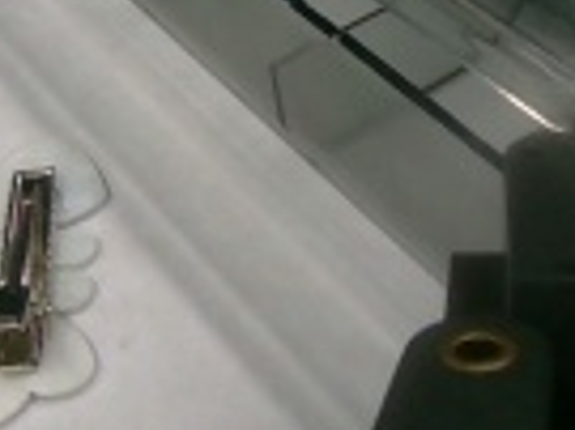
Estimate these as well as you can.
Q1. In this picture, how far from the camera is the spot at x=83, y=325 (mm)? Roughly is fine.
A1. Around 156 millimetres.

Q2. Which of the spot at x=142, y=312 and the spot at x=125, y=70 is at the greater distance from the camera?
A2. The spot at x=125, y=70.

Q3. Estimate depth: the spot at x=57, y=100. Report lengths in mm. Roughly is fine.
A3. Around 191 millimetres.

